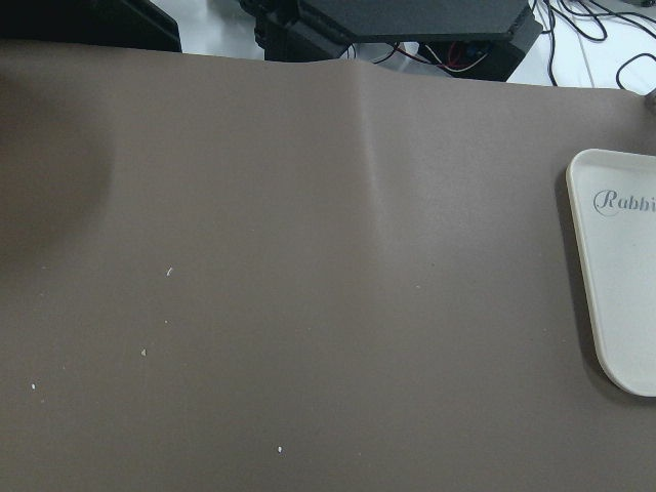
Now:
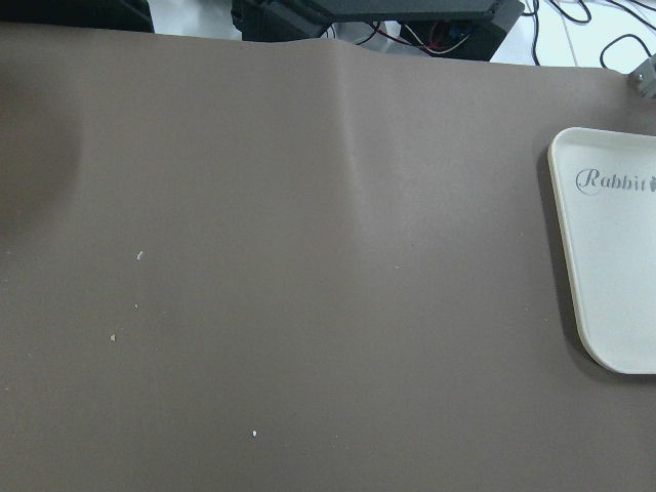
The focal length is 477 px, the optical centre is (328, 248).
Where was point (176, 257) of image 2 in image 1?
[204, 274]
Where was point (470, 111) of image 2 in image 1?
[490, 131]
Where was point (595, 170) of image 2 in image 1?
[612, 192]
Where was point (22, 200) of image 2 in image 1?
[55, 216]
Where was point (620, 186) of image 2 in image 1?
[637, 207]
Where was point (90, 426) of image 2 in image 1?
[121, 439]
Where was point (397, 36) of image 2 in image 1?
[415, 54]
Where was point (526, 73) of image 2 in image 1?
[543, 94]
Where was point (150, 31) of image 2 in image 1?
[178, 50]
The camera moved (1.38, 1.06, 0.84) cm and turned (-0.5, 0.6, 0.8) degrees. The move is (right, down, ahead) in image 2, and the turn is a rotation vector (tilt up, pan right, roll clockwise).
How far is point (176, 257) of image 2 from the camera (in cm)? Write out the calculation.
Match in image 1: (204, 274)
Lens distortion: small
With the camera's turn undone = (204, 274) rotated by (0.5, -0.6, -0.8) degrees = (199, 272)
Parallax in x = 199 - 176 = 23 px
Pixels from centre = 199 - 328 = -129 px
Depth = (focal length * move right - pixels from centre * move ahead) / parallax = (477 * 1.38 - (-129) * 0.84) / 23 = (658.26 - (-108.36)) / 23 = 766.62 / 23 = 33.3 cm
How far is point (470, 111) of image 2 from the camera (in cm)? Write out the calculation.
Match in image 1: (490, 131)
Lens distortion: small
With the camera's turn undone = (490, 131) rotated by (0.5, -0.6, -0.8) degrees = (483, 125)
Parallax in y = 125 - 111 = 14 px
Pixels from centre = 125 - 248 = -123 px
Depth = (focal length * move down - pixels from centre * move ahead) / parallax = (477 * 1.06 - (-123) * 0.84) / 14 = (505.62 - (-103.32)) / 14 = 608.94 / 14 = 43.5 cm
